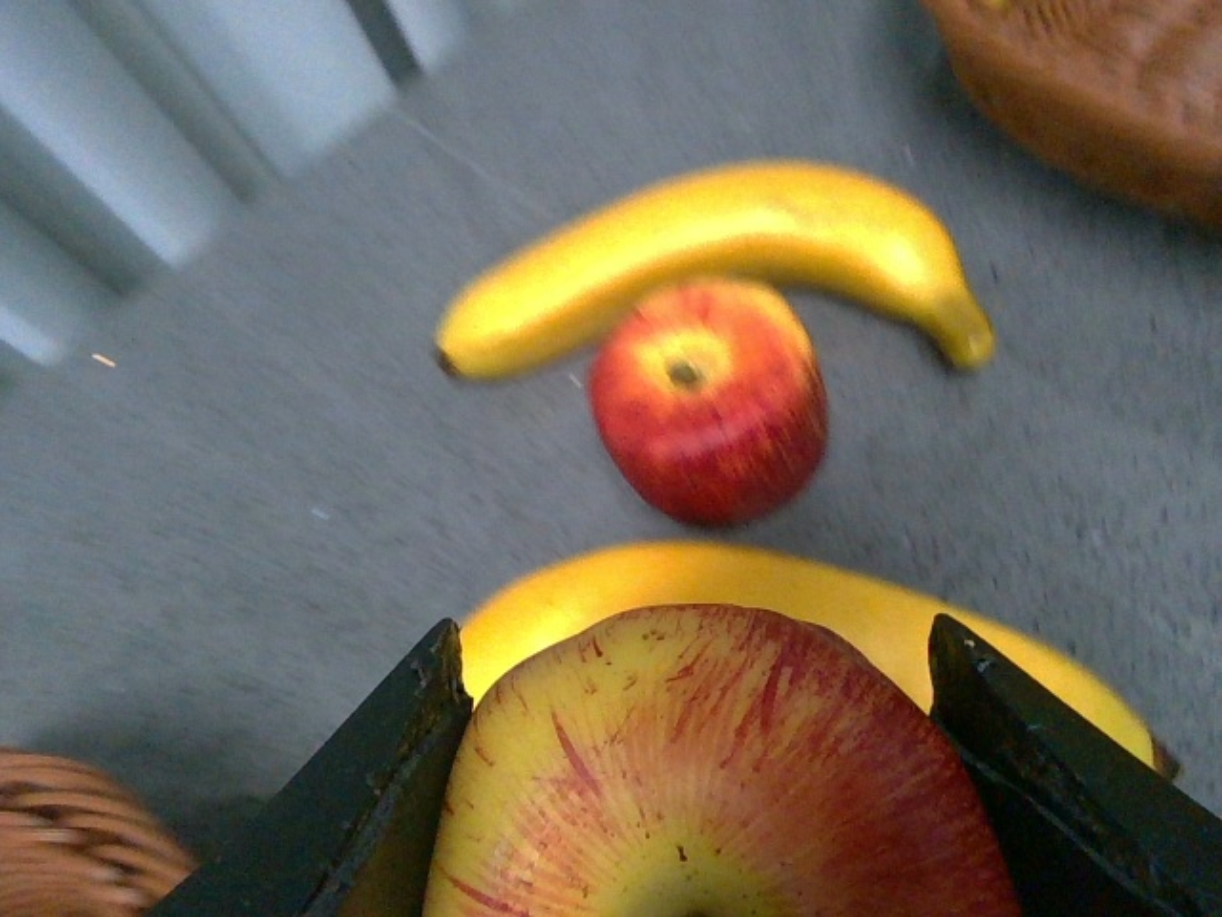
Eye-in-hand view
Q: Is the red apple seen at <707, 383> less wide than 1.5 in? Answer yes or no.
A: no
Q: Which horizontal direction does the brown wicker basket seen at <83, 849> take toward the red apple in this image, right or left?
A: right
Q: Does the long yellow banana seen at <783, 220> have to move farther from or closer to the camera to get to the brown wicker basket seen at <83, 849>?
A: closer
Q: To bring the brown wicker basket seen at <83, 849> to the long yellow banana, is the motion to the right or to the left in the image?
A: right
